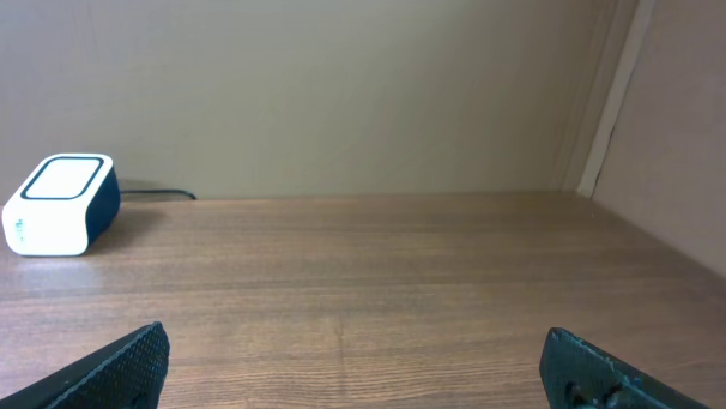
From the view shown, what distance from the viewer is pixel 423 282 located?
1.474 feet

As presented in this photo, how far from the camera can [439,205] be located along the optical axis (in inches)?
25.53

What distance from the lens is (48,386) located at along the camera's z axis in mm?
62

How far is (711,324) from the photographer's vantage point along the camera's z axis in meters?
0.414

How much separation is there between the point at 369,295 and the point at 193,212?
31.0cm

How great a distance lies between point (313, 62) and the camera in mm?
563

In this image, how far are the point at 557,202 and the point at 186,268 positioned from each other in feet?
2.008

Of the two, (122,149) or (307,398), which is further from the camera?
(122,149)

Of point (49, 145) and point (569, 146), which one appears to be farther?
point (569, 146)

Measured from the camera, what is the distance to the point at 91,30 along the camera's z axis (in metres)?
0.494

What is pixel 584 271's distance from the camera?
491 mm

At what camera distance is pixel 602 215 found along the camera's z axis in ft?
2.149

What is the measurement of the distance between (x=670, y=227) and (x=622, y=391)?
0.649 meters

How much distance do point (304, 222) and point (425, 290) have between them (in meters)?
0.213

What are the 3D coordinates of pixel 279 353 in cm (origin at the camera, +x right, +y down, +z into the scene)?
(-7.3, 13.0, 33.9)

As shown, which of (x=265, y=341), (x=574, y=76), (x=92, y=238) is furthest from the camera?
(x=574, y=76)

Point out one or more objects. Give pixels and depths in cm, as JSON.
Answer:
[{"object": "wall", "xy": [333, 85], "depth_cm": 58.2}, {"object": "scanner", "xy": [62, 204], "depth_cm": 43.4}]

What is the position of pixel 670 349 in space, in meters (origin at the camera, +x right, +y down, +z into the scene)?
(0.295, 0.139, 0.376)
